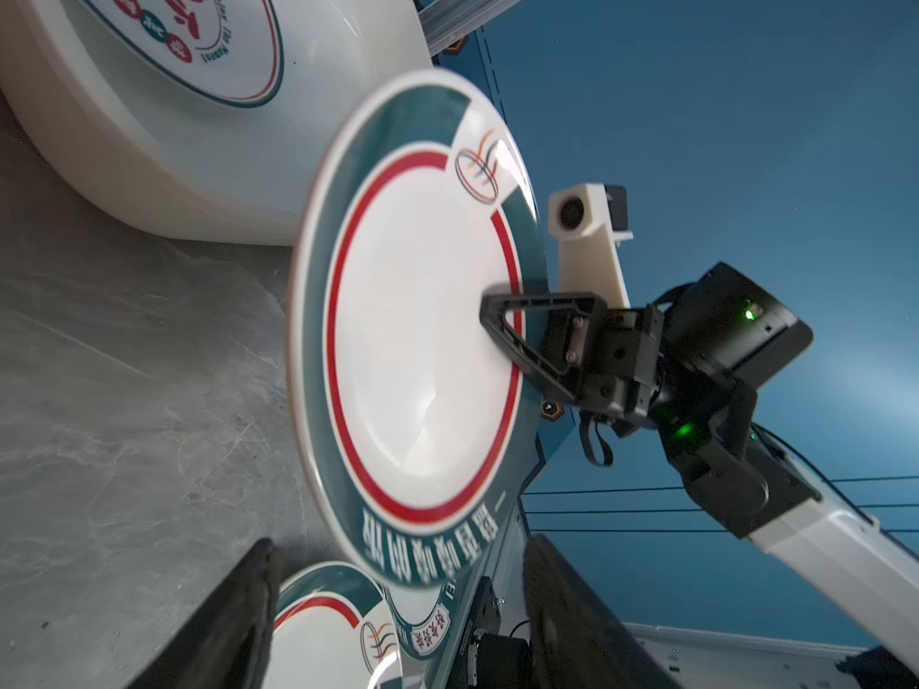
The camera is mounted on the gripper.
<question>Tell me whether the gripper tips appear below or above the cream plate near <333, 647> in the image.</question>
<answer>above</answer>
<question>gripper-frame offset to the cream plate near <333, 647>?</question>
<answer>1.9 inches left, then 9.2 inches down, then 3.9 inches forward</answer>
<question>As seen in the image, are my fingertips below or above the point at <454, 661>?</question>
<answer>above</answer>
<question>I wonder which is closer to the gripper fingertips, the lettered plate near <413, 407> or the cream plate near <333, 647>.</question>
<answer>lettered plate</answer>
